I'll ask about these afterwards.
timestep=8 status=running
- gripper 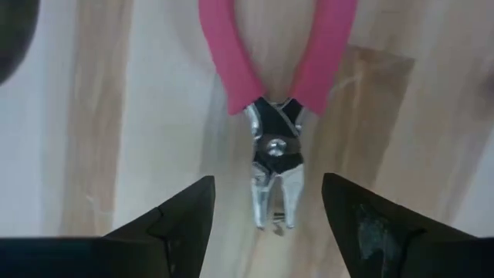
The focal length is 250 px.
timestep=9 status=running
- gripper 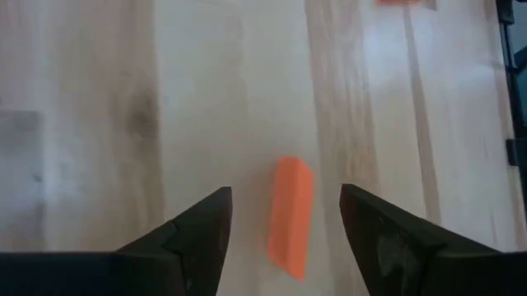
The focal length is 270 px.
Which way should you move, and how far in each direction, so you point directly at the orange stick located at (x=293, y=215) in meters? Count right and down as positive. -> (0.004, 0.023)
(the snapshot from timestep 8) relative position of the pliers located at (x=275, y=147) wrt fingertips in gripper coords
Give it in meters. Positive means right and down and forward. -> (0.002, -0.015, 0.007)
